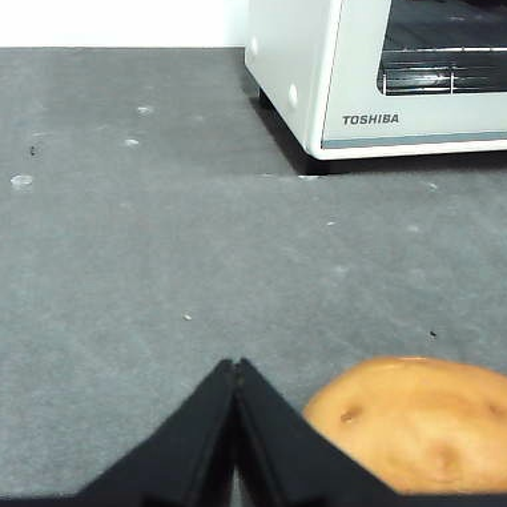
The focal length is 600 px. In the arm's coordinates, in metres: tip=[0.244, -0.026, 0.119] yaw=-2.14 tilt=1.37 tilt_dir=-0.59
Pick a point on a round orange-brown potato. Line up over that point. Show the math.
Round orange-brown potato: at (443, 429)
Going straight down, the gripper lands: below the picture
Gap right in the picture ≈ 0.067 m
Gap up in the picture ≈ 0.043 m
Picture right, in the arm's axes = (cos(yaw), sin(yaw)) = (cos(-2.14), sin(-2.14)) = (-0.539, -0.842)
Picture up, in the arm's axes = (-sin(yaw), cos(yaw)) = (0.842, -0.539)
Move = gap right × picture right + gap up × picture up = 0.067 × (-0.539, -0.842) + 0.043 × (0.842, -0.539) = (0.000, -0.080) m
Goal = tip + move = (0.244, -0.026) + (0.000, -0.080) = (0.244, -0.106) m
Distance to move = √(0.000² + (-0.080)²) = 0.080 m
Lined up before the move (within 0.02 m)? 0.080 ≥ 0.02, so no
